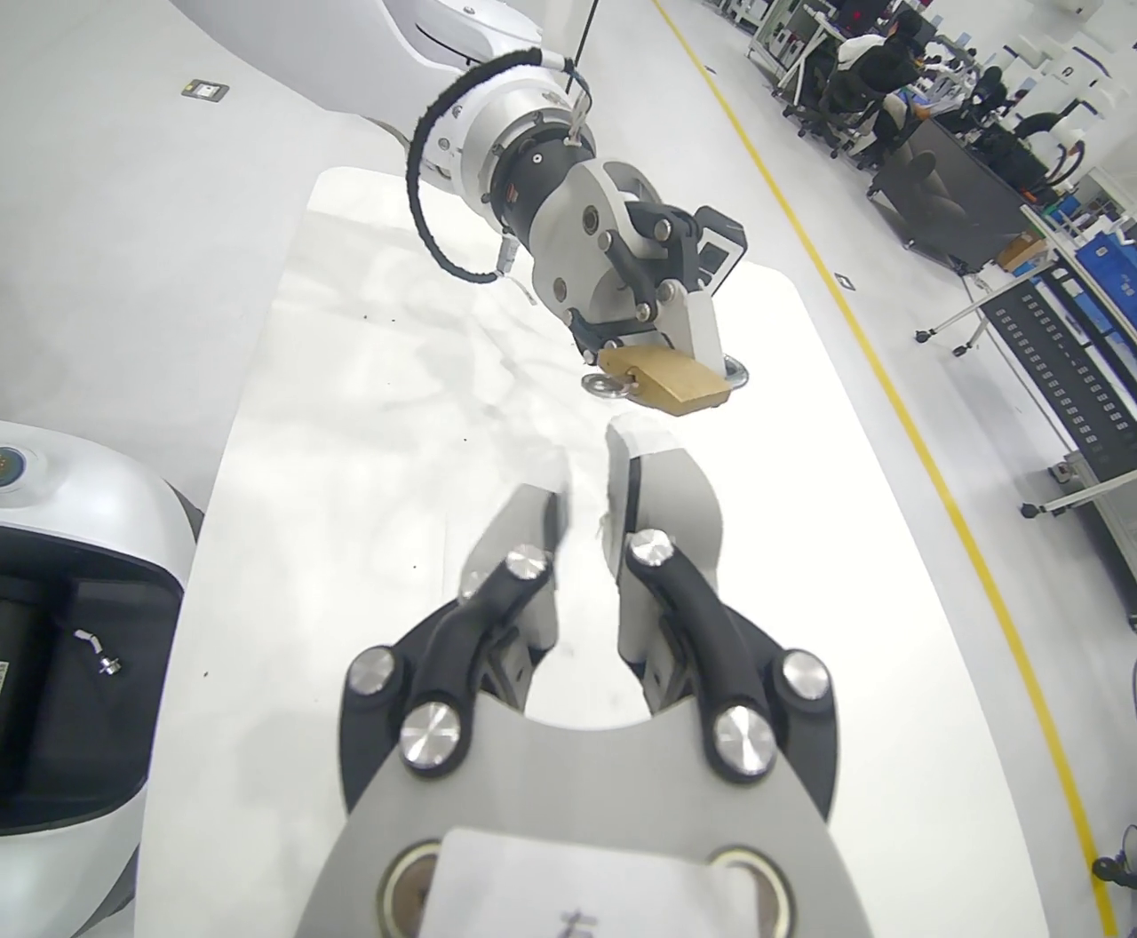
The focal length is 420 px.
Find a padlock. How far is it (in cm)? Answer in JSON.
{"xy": [662, 381], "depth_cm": 16.0}
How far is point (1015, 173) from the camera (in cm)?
273.5
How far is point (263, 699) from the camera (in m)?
0.205
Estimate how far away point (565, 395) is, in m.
0.363
